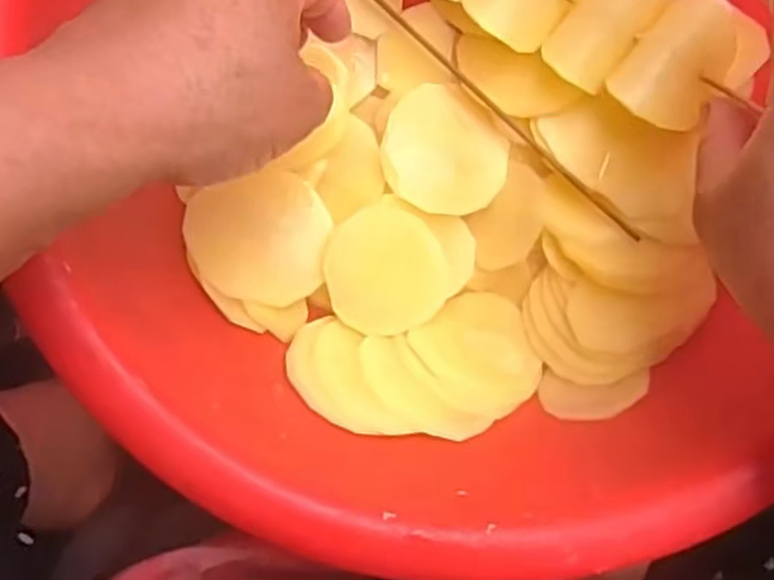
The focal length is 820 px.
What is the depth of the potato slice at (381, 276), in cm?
37.3
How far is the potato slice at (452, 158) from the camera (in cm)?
37.9
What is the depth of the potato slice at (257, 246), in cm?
36.6
